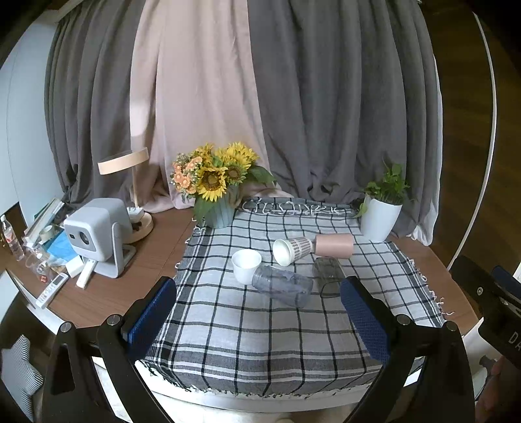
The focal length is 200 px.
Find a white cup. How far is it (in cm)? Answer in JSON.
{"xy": [246, 265], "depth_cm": 46.4}
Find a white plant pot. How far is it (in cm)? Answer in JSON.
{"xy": [379, 221], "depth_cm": 56.8}
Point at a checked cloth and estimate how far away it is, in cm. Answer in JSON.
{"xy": [260, 332], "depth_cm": 34.8}
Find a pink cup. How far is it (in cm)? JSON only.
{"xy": [334, 246], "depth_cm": 51.6}
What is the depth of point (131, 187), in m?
0.700
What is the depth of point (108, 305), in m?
0.355
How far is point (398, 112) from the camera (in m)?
0.471
